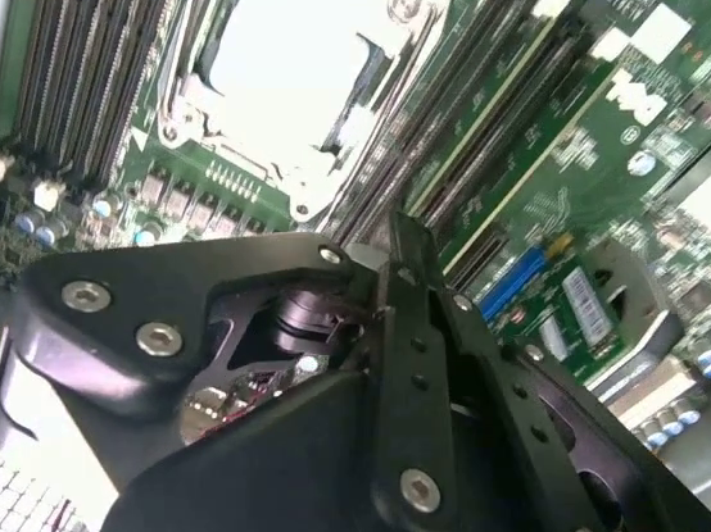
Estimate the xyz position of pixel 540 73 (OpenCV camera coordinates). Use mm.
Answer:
(60, -62, 161)

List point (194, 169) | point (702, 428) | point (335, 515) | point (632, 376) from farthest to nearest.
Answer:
1. point (702, 428)
2. point (194, 169)
3. point (632, 376)
4. point (335, 515)

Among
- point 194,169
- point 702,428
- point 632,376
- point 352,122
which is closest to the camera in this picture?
point 632,376

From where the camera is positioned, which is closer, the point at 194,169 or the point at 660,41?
the point at 660,41

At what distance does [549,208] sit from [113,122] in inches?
6.49

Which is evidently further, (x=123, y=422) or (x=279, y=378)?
(x=279, y=378)

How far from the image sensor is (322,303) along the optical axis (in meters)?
0.112

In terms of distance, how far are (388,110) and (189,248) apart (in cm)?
10.3

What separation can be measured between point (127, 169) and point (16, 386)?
0.476ft

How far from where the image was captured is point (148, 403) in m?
0.069

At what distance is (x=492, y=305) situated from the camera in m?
0.204

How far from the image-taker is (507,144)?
17.6 cm

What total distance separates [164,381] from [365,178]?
134mm

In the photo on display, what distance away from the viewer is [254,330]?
10.6 centimetres

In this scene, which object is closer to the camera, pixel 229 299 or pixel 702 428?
pixel 229 299

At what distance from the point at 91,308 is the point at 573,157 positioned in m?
0.162

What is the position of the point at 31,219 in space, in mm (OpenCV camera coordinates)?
(-133, -19, 210)

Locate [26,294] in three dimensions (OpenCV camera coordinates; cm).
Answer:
(-4.4, 0.4, 6.9)

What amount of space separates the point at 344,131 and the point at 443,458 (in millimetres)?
131

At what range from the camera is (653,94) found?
0.535 ft

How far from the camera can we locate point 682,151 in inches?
6.75

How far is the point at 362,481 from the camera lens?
64mm

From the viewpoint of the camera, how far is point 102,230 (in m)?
0.216
